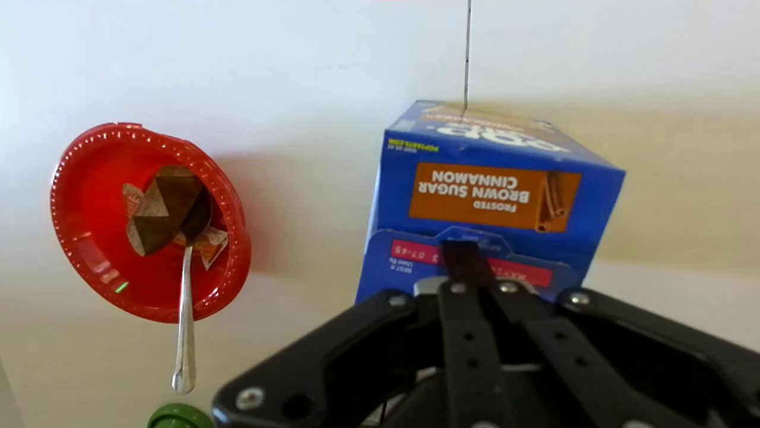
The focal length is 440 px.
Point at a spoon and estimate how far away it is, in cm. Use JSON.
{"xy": [196, 222], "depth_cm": 33.9}
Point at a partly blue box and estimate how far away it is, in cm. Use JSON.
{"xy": [489, 180], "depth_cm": 15.8}
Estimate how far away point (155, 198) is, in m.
0.314
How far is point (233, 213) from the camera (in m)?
0.289
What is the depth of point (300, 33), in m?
0.292
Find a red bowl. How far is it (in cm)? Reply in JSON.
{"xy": [117, 155], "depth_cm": 31.4}
